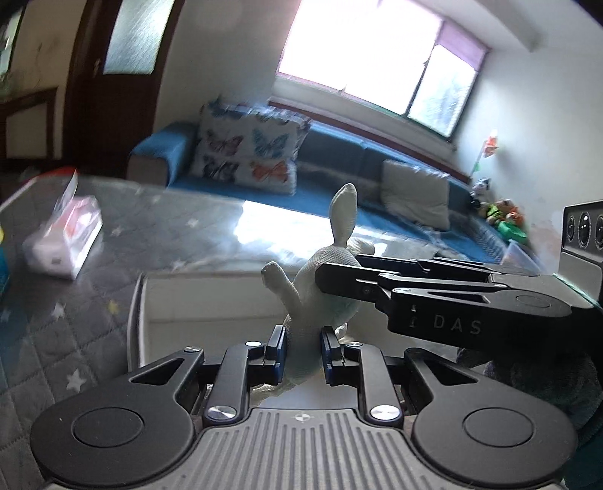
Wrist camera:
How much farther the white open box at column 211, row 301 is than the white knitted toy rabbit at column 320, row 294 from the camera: 14.7 cm.
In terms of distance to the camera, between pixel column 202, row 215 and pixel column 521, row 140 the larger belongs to pixel column 521, row 140.
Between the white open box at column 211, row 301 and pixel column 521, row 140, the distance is 271.3 cm.
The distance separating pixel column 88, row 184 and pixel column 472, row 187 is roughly 274.9 cm.
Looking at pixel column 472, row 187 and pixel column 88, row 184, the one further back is pixel column 472, row 187.
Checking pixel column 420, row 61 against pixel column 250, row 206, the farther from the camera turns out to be pixel column 420, row 61.
